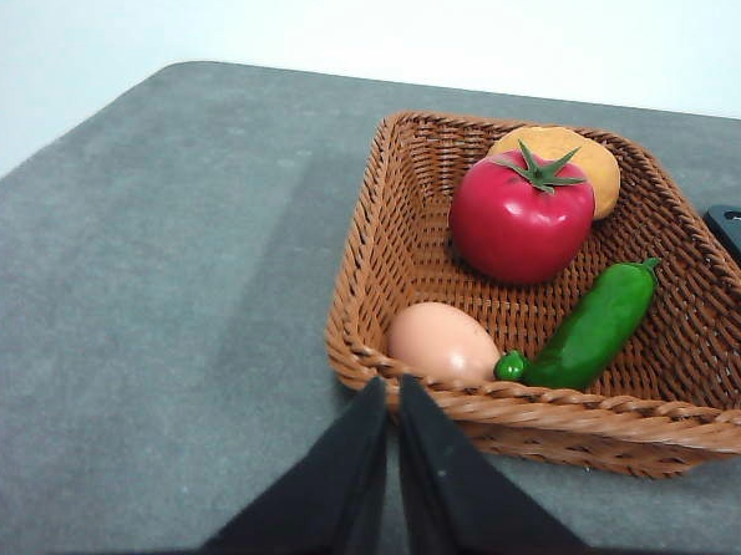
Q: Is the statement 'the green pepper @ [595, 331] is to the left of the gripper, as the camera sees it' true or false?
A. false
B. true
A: A
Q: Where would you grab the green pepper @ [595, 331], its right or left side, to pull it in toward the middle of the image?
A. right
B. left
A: B
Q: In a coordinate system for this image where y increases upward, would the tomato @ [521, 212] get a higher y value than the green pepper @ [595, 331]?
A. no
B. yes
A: B
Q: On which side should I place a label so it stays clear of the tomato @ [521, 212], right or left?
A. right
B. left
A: B
